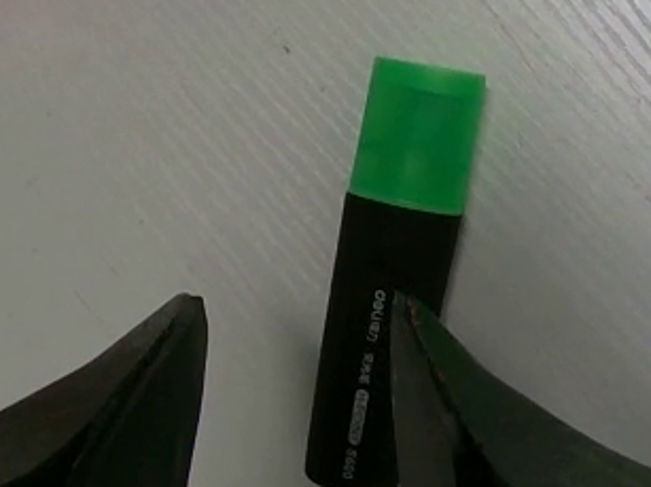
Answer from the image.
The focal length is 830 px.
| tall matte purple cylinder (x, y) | no tall matte purple cylinder in this image |
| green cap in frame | true |
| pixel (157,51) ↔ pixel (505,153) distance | 9 centimeters |
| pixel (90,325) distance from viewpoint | 24 centimeters |
